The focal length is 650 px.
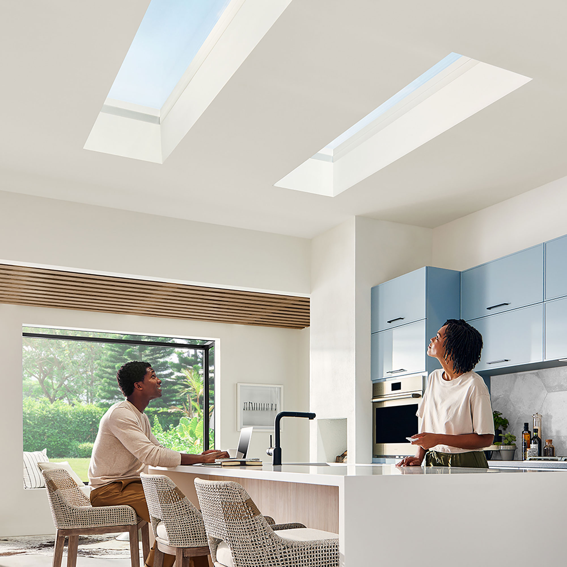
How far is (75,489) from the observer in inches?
132

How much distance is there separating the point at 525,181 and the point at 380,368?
1.77 meters

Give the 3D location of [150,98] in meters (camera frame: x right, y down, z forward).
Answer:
(-0.86, -1.20, 4.18)

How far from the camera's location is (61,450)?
13.0 metres

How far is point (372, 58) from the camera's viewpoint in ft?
10.2

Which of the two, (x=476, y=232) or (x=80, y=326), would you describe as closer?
(x=476, y=232)

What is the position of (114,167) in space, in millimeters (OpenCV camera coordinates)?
(-1155, -795, 4414)

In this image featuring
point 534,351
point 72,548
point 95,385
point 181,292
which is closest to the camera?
point 72,548

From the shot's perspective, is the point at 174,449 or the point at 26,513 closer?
the point at 26,513

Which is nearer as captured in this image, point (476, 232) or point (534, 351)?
point (534, 351)

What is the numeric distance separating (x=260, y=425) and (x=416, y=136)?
17.3ft

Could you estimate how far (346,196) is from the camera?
4863 millimetres

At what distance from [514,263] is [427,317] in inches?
28.7

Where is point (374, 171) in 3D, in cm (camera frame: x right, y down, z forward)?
(62, -76, 438)

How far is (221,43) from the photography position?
336cm

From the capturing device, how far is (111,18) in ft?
9.37

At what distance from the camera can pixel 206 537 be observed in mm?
2598

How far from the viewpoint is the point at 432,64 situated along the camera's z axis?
314cm

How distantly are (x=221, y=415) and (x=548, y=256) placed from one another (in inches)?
197

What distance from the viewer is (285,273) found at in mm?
5793

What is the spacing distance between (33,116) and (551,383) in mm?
3692

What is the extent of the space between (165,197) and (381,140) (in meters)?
1.71

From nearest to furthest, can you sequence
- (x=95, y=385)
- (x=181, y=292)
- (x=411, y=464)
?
(x=411, y=464), (x=181, y=292), (x=95, y=385)
